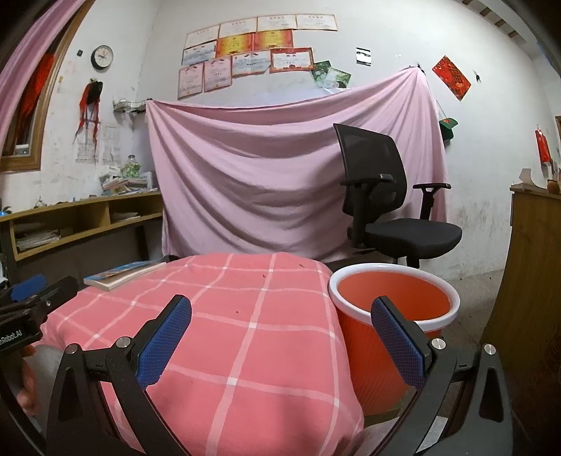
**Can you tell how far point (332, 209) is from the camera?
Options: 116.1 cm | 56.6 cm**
116.1 cm

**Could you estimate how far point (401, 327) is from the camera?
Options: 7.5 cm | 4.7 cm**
7.5 cm

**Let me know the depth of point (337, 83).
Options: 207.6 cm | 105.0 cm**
105.0 cm

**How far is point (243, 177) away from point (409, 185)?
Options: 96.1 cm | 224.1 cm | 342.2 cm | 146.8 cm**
96.1 cm

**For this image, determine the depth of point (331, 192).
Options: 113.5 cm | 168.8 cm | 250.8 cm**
113.5 cm

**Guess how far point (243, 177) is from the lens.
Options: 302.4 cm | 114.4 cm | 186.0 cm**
114.4 cm

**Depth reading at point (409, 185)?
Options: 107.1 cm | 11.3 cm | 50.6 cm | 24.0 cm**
107.1 cm

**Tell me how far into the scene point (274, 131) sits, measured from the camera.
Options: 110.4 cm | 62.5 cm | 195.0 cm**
110.4 cm

